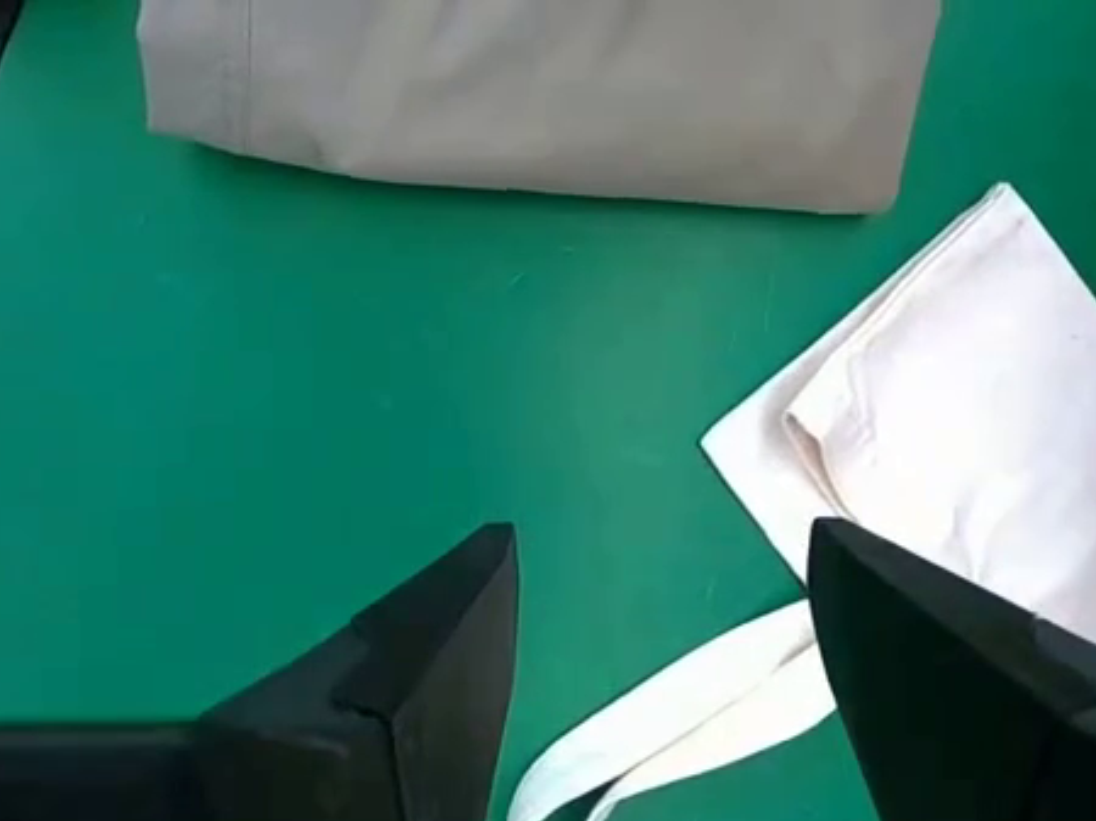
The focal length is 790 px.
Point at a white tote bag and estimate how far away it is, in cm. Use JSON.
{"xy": [722, 101], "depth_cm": 28.9}
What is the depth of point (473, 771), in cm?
8.3
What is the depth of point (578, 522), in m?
0.307
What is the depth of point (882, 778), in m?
0.086
